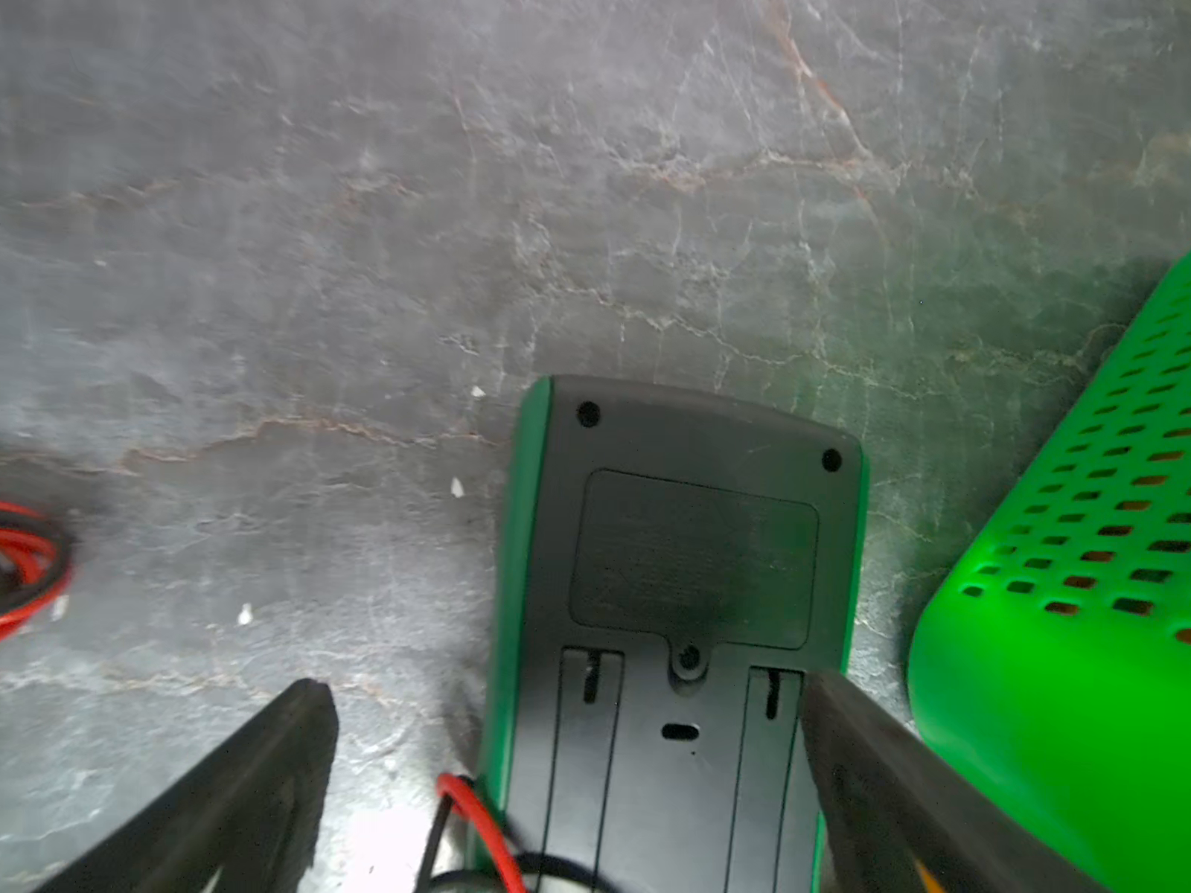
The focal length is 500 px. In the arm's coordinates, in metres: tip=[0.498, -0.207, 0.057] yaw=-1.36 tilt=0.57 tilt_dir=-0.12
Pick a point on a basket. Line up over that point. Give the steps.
Basket: at (1107, 734)
Spot straight below the gripper: (561, 690)
Offset right in the image: about 0.094 m
Offset up in the image: about -0.003 m
Image right, in the arm's axes = (cos(yaw), sin(yaw)) = (cos(-1.36), sin(-1.36)) = (0.209, -0.978)
Image up, in the arm's axes = (-sin(yaw), cos(yaw)) = (0.978, 0.209)
Move = offset right * image right + offset up * image up = 0.094 * (0.209, -0.978) + (-0.003) * (0.978, 0.209) = (0.017, -0.093) m
Target = tip + move = (0.498, -0.207) + (0.017, -0.093) = (0.515, -0.300) m
Distance to move = sqrt(0.017^2 + (-0.093)^2) = 0.095 m
Already lined up (within 0.02 m)? 0.095 >= 0.02, so no
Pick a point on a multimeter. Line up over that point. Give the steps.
Multimeter: at (682, 580)
Spot straight below the gripper: (561, 690)
Offset right in the image: about 0.027 m
Offset up in the image: about 0.020 m
Image right, in the arm's axes = (cos(yaw), sin(yaw)) = (cos(-1.36), sin(-1.36)) = (0.209, -0.978)
Image up, in the arm's axes = (-sin(yaw), cos(yaw)) = (0.978, 0.209)
Move = offset right * image right + offset up * image up = 0.027 * (0.209, -0.978) + 0.020 * (0.978, 0.209) = (0.025, -0.022) m
Target = tip + move = (0.498, -0.207) + (0.025, -0.022) = (0.523, -0.229) m
Distance to move = sqrt(0.025^2 + (-0.022)^2) = 0.033 m
Already lined up (within 0.02 m)? 0.033 >= 0.02, so no
